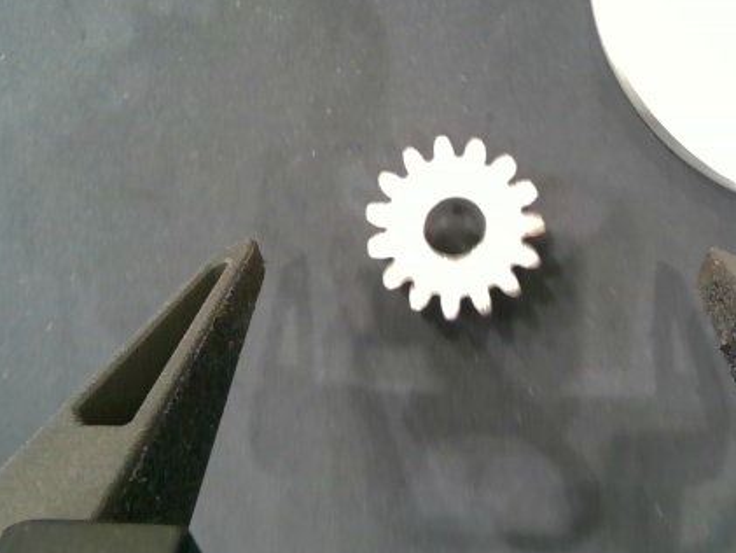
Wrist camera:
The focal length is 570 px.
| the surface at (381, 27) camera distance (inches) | 6.3 |
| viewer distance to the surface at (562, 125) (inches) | 6.0 |
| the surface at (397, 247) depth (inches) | 5.4 |
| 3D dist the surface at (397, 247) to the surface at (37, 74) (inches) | 4.6 |
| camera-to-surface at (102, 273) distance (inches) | 6.7 |
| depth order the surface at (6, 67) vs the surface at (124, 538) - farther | surface at (6, 67) |
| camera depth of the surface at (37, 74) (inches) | 6.8 |
